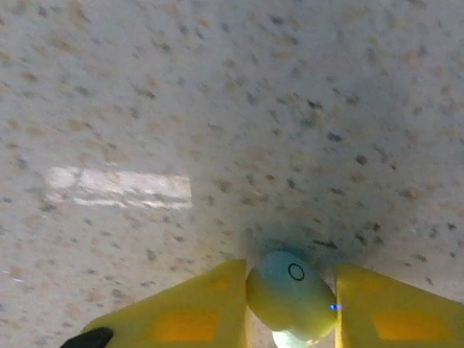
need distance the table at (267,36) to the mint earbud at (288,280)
2.0 in
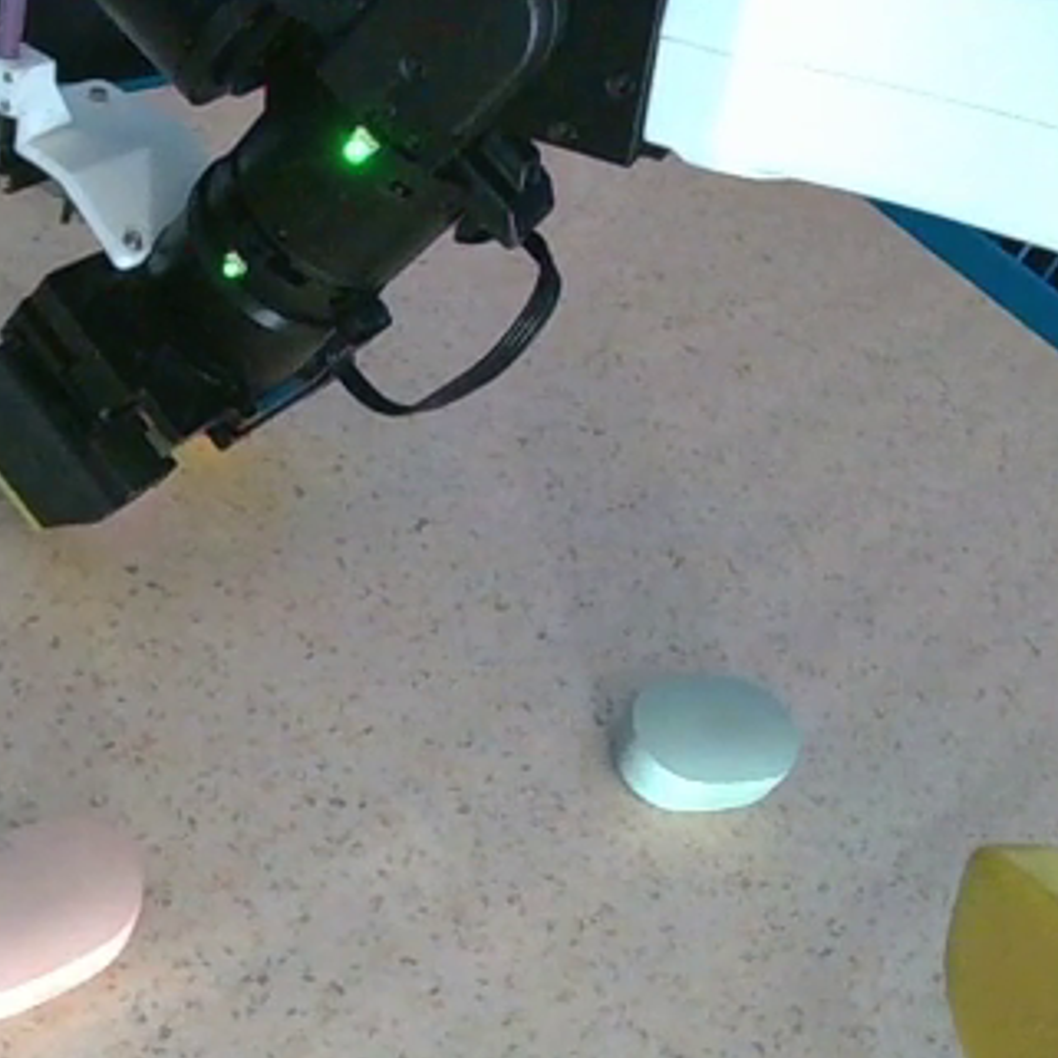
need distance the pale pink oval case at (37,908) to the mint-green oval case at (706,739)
8.3 in
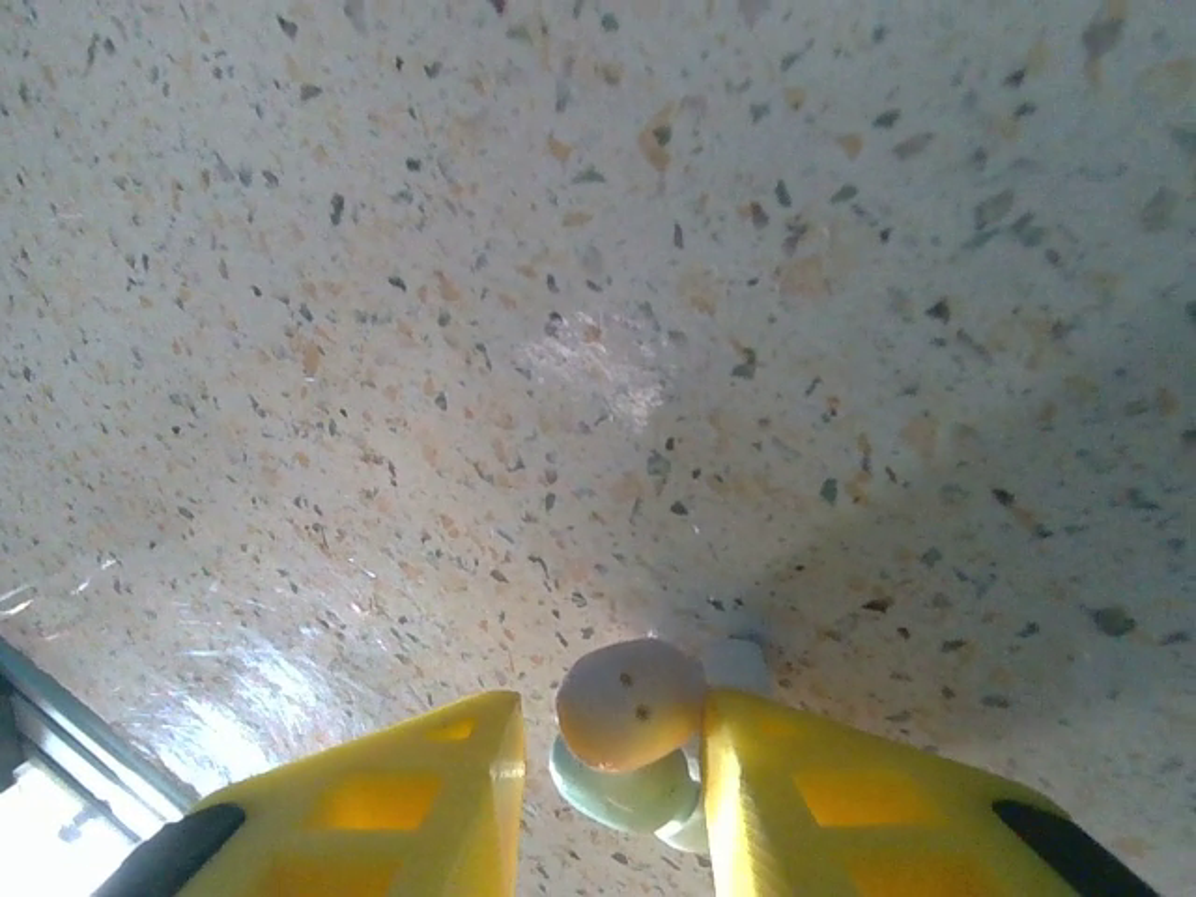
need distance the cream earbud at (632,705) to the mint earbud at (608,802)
0.6 in
